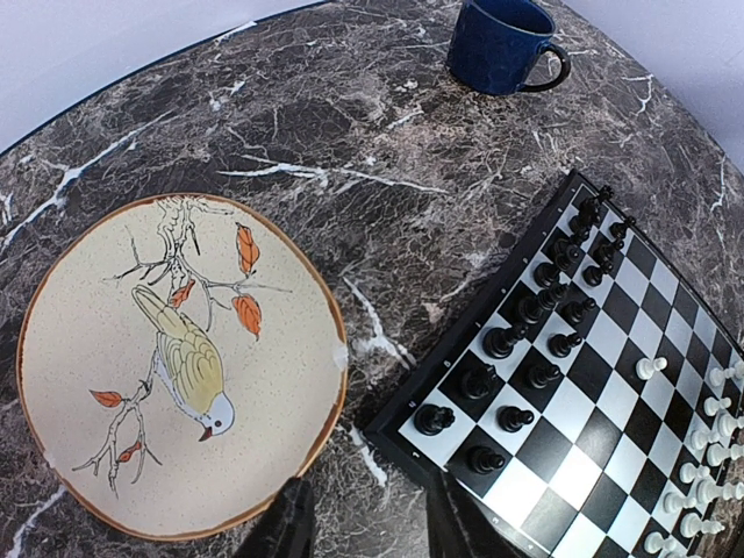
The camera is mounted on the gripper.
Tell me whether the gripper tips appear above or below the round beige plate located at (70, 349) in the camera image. below
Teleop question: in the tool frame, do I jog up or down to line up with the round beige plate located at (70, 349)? down
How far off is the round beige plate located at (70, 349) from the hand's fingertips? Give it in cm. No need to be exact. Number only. 21
